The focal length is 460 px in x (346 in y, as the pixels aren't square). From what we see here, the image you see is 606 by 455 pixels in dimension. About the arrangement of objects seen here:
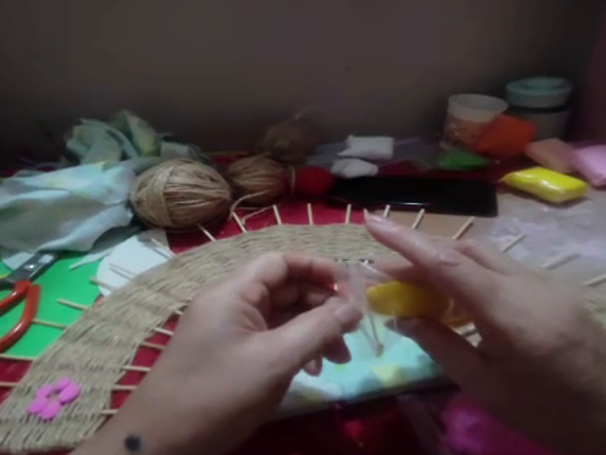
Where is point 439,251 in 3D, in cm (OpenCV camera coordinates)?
(5.5, 1.2, 19.0)

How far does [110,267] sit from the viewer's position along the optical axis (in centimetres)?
40.1

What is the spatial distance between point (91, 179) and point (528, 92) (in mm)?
470

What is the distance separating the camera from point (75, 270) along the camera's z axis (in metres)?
0.405

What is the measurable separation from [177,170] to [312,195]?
14.2 centimetres

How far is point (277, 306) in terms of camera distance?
0.753 ft

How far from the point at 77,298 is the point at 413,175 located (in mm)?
360

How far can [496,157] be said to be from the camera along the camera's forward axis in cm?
52.1

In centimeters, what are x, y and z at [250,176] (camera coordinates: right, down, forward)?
(-5.4, -7.0, 45.7)

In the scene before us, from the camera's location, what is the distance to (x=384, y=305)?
227 mm

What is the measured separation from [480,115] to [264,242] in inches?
12.44

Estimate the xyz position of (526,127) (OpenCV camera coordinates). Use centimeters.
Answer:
(23.8, -14.3, 48.9)

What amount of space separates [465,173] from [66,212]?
404 millimetres

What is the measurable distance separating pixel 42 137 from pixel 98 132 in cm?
8.5

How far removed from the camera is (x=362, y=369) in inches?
11.11

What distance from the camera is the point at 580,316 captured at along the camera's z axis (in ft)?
0.594

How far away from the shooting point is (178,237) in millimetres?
435

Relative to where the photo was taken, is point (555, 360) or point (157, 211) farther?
point (157, 211)

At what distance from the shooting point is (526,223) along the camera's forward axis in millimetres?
416
